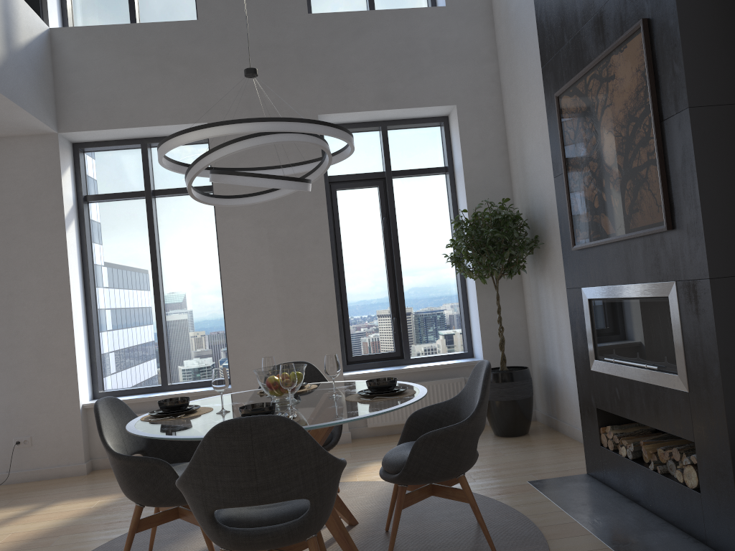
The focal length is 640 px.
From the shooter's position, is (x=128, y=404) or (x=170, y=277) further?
(x=170, y=277)

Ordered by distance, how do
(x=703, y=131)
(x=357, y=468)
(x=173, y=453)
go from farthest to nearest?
1. (x=357, y=468)
2. (x=173, y=453)
3. (x=703, y=131)

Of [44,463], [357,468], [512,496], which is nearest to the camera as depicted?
[512,496]

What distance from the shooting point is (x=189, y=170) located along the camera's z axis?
308cm

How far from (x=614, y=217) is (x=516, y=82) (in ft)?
8.54

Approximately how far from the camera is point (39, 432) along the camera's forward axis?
5.48m

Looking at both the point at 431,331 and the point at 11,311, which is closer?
the point at 11,311

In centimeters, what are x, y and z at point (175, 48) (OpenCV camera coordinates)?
(-174, -205, 575)

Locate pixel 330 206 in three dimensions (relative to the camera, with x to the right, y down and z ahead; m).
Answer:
(-0.36, -0.66, 6.15)

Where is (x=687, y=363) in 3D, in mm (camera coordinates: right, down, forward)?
(1456, 399, 2892)

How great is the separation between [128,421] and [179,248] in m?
2.98

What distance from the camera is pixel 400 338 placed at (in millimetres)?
6261

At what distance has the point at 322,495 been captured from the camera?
2.36 metres

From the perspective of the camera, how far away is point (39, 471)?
215 inches

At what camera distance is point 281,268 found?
5745 millimetres

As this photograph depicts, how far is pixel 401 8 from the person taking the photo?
645cm

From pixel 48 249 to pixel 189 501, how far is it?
13.1 feet

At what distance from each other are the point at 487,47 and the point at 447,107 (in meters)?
0.68

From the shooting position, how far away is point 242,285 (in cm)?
571

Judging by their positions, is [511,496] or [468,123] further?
[468,123]

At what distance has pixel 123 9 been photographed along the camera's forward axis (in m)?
6.19

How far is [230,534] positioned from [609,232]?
2.46m

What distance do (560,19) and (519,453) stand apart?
3.04 meters
